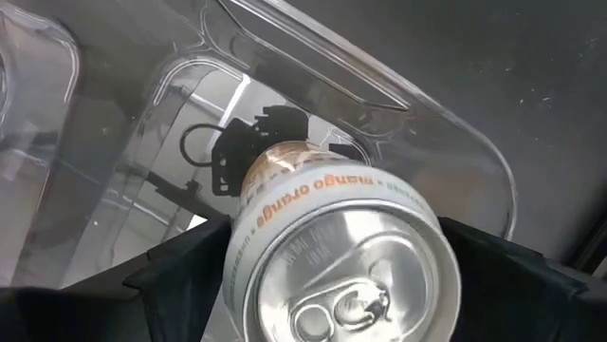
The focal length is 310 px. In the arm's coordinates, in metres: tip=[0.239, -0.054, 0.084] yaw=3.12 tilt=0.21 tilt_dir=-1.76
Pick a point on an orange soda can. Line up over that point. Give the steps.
Orange soda can: at (332, 238)
Going straight down, the gripper lands at: (335, 225)
Error right in the picture: about -0.006 m
Error up in the picture: about 0.008 m (measured in the arm's xy plane; from this camera angle, the point appears below the landing spot)
Picture right, in the arm's axes = (cos(yaw), sin(yaw)) = (cos(3.12), sin(3.12)) = (-1.000, 0.022)
Picture up, in the arm's axes = (-sin(yaw), cos(yaw)) = (-0.022, -1.000)
Move = error right * picture right + error up * picture up = -0.006 * (-1.000, 0.022) + 0.008 * (-0.022, -1.000) = (0.006, -0.008) m
Goal = tip + move = (0.239, -0.054) + (0.006, -0.008) = (0.245, -0.062) m
Length of the move = sqrt(0.006^2 + (-0.008)^2) = 0.010 m
Lined up to begin with (within 0.02 m)? 0.010 < 0.02, so yes
